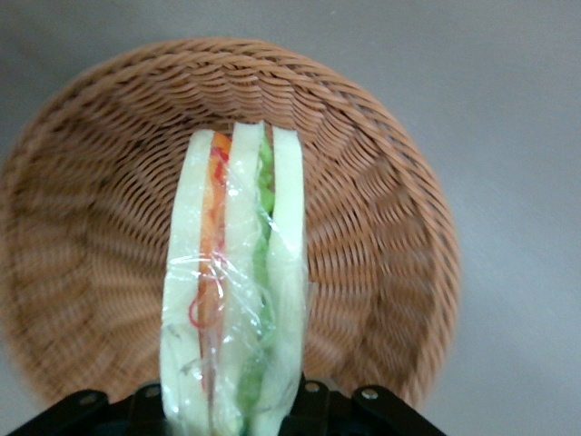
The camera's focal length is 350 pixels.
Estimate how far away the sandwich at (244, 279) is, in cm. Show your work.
Physical size ≈ 4.7 cm
Edge pixels: (165, 279), (306, 279)
Size in the image = 306 − 165 = 141 px
Distance = focal length × physical size ÷ size in the image = 350 × 4.7 ÷ 141 = 11.7 cm
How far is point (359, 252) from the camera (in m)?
0.245
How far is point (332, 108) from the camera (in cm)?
20.1
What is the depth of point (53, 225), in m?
0.233
